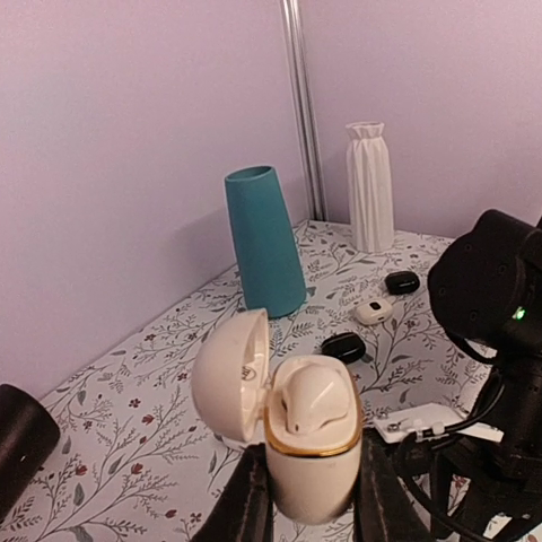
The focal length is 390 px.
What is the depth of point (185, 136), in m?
0.611
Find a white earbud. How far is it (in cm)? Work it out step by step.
Location: (316, 395)
Endpoints: (284, 402), (349, 393)
Apparent size = √((349 - 284)² + (402 - 393)²) = 66 px
True size ≈ 1.4 cm
Distance from the camera = focal length × true size / apparent size = 390 × 1.4 / 66 = 8.3 cm
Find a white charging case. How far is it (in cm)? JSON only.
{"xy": [313, 463], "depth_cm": 7.0}
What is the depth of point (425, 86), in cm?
68.5
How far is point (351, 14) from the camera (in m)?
0.686
